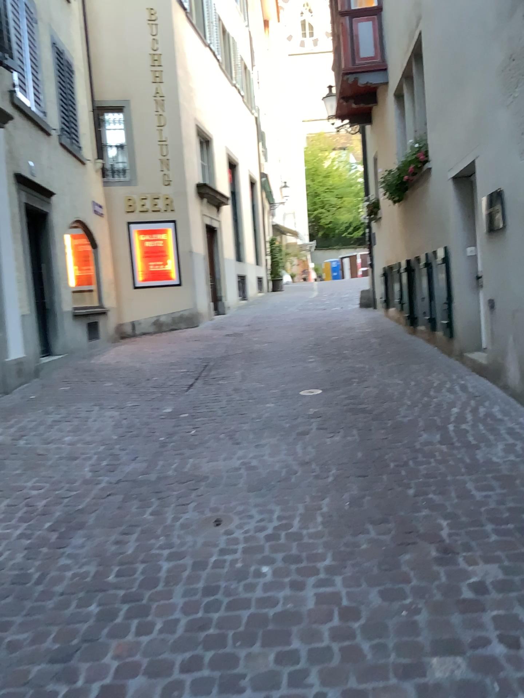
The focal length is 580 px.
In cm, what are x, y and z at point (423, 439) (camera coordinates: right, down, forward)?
(108, 65, 386)

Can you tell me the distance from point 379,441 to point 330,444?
33cm

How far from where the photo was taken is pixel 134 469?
12.5ft

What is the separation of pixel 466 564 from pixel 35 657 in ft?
5.44

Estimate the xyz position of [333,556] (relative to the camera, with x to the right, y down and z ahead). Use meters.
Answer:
(0.31, 0.92, 2.48)

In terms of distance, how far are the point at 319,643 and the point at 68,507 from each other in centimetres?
187

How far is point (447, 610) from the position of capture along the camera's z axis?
204cm

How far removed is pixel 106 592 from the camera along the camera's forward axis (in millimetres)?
2393

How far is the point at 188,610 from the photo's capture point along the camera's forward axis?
2.19 meters

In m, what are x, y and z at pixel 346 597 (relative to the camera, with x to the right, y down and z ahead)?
(0.32, 0.96, 2.17)

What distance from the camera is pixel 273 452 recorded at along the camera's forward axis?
3.93 meters

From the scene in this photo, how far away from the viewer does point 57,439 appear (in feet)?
14.7

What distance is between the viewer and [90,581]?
2492 mm

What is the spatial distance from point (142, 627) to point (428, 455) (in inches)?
81.9

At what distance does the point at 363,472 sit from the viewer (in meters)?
3.42

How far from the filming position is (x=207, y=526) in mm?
2896

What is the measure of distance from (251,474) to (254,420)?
120 cm
